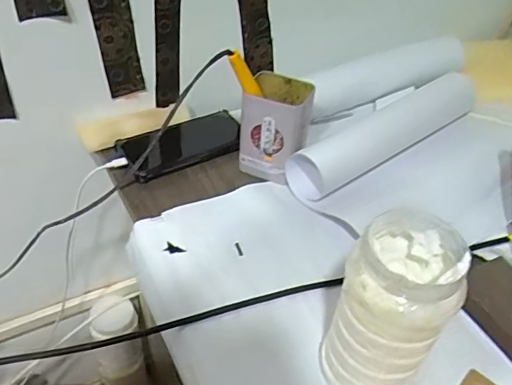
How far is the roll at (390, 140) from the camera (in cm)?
64.6
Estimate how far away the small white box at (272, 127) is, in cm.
59.5
